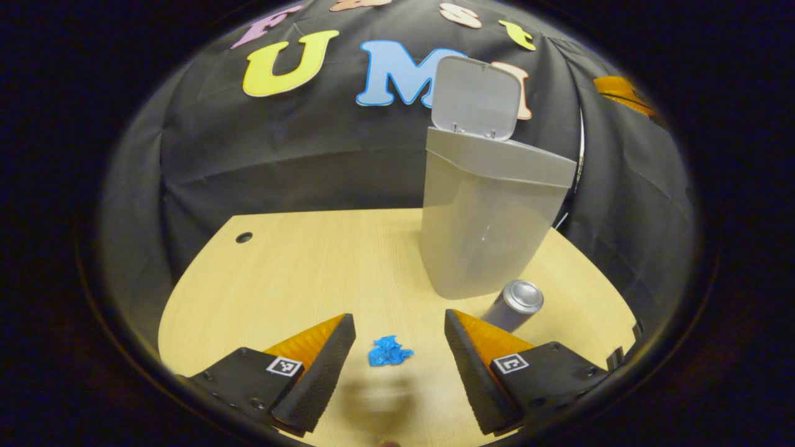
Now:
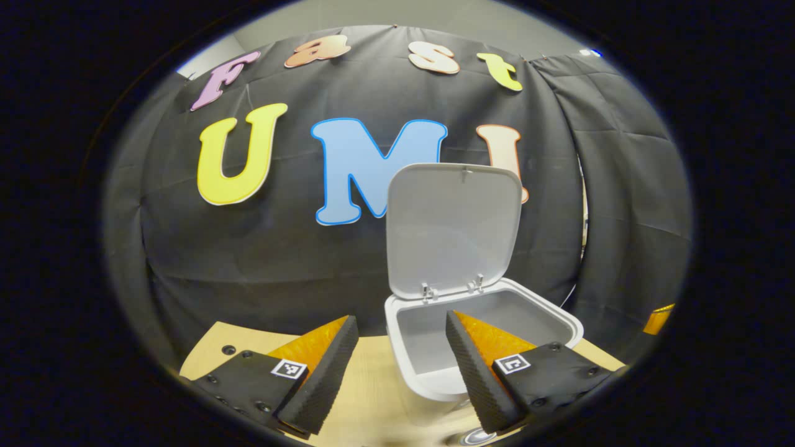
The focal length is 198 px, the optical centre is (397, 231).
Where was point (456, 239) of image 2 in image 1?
[476, 104]
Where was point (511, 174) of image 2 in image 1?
[517, 79]
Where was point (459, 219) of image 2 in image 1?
[478, 93]
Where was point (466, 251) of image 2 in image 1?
[482, 113]
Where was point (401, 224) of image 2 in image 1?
[442, 86]
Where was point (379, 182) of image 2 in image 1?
[411, 81]
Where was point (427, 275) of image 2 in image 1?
[455, 119]
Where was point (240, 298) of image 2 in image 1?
[265, 180]
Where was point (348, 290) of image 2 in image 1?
[374, 163]
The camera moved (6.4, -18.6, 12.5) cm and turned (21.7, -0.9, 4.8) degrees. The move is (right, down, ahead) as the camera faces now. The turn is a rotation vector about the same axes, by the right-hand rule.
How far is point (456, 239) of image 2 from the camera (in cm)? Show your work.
Match in image 1: (476, 104)
Lens distortion: too large to triangulate
Estimated depth ≈ 26.6 cm
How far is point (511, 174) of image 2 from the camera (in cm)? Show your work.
Match in image 1: (517, 79)
Lens distortion: too large to triangulate
Estimated depth ≈ 25.9 cm
